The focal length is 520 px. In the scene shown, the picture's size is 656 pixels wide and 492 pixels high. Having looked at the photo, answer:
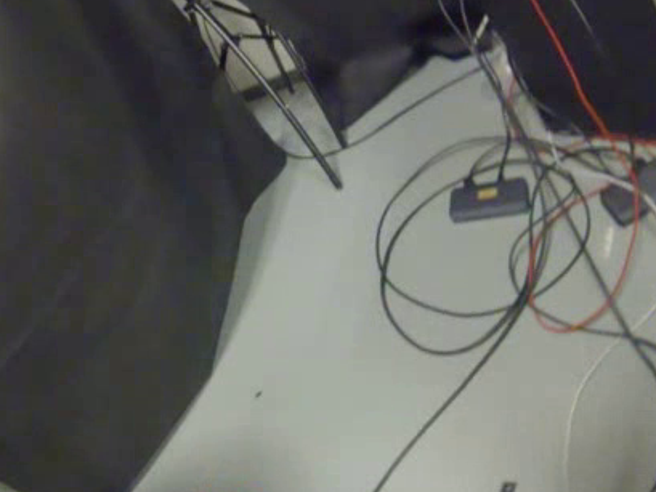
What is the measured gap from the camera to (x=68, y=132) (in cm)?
54.9

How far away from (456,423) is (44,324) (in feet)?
1.539

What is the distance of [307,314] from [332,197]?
0.781 ft

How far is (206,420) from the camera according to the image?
577 millimetres

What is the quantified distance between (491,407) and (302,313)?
294 millimetres

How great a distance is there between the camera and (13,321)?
1.643 ft

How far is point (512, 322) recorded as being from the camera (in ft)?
1.544

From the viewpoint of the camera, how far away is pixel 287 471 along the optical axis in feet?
1.531

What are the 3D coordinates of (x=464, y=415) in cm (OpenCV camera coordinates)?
(13.4, 16.0, 42.6)

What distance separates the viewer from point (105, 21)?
0.602 m

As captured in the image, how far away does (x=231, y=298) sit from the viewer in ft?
2.406

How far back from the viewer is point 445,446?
0.411 metres

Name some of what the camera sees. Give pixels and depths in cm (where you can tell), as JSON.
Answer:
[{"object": "pale floor", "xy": [340, 382], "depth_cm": 52.8}, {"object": "thin black stand", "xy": [252, 69]}]

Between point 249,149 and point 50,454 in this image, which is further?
point 249,149

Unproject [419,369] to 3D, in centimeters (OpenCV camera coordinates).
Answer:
(9.7, 13.1, 49.2)

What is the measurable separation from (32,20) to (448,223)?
1.894 feet

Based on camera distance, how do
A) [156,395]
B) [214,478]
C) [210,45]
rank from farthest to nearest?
[210,45] > [156,395] > [214,478]

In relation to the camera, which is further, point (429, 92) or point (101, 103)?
point (429, 92)
